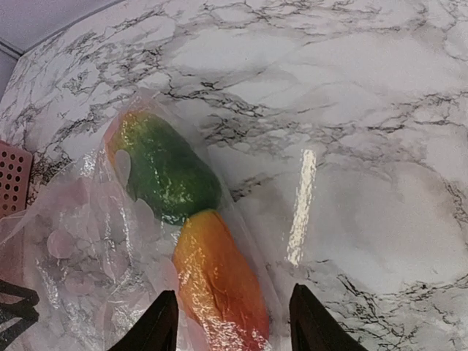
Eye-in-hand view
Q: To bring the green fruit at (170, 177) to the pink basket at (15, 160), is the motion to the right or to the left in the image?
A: left
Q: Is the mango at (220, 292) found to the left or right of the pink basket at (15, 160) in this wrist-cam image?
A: right
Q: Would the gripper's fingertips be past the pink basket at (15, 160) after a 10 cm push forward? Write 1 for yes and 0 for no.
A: 0
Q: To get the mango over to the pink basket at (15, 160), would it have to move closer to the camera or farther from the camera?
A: farther
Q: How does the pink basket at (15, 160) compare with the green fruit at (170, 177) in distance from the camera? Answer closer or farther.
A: farther
